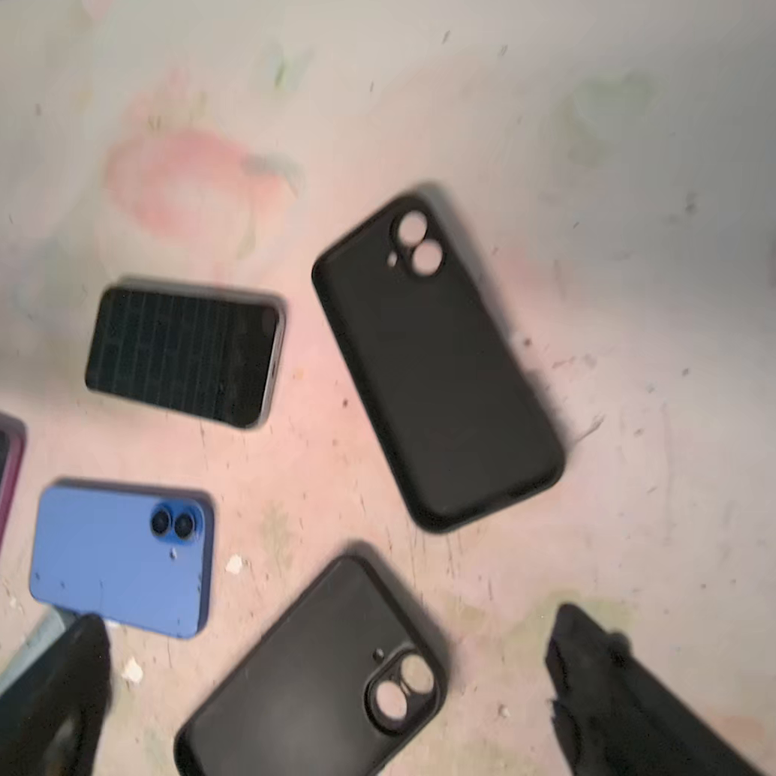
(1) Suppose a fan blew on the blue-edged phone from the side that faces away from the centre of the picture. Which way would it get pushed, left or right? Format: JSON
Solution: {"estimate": "right"}
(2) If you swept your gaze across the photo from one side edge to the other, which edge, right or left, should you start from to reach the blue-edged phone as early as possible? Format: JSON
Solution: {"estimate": "left"}
